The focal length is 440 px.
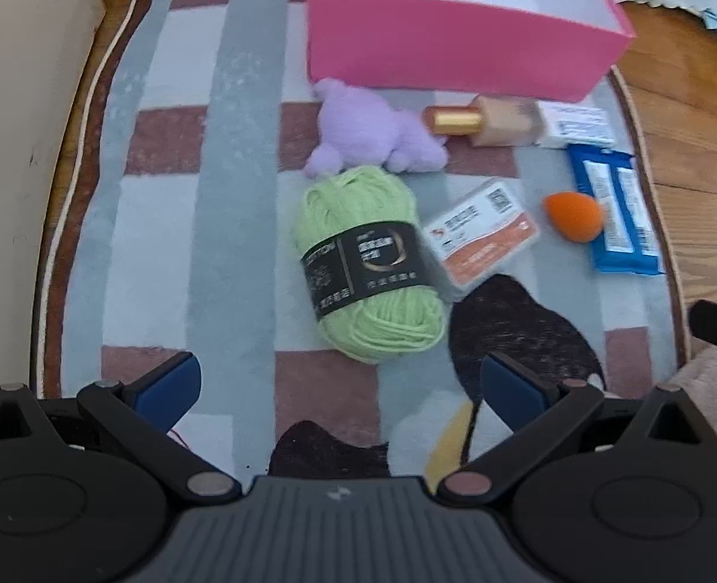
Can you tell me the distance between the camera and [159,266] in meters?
0.31

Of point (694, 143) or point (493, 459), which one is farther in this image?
point (694, 143)

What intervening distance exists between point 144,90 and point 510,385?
38.5cm

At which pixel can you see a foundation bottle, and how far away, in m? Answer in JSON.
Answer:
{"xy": [484, 121], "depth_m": 0.329}

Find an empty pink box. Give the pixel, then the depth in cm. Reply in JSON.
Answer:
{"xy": [456, 41], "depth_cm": 29.1}

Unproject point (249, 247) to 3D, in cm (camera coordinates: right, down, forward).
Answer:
(-8.1, -3.2, 32.0)

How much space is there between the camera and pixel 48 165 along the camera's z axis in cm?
29.9

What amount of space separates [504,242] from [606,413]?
0.810 feet

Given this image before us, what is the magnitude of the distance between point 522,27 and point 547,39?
0.03m

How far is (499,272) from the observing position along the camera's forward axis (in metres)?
0.34

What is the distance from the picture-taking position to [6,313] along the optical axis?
0.862ft

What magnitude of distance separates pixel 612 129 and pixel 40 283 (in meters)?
0.57

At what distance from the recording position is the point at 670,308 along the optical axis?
35.8 centimetres

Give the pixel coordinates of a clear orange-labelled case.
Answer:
(481,229)

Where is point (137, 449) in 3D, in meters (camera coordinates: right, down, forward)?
(-0.039, 0.029, 0.069)

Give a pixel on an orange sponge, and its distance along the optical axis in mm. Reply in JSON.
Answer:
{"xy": [573, 215], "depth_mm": 327}

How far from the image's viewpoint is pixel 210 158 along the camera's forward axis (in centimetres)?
33.2

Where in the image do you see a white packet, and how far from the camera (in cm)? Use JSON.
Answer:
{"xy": [575, 124], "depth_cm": 35.6}

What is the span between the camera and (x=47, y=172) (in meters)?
0.30

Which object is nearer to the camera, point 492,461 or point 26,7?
point 492,461

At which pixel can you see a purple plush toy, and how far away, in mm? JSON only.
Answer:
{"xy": [366, 132], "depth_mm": 312}

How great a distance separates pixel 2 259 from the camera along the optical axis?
0.25 meters

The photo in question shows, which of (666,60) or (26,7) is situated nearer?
(26,7)
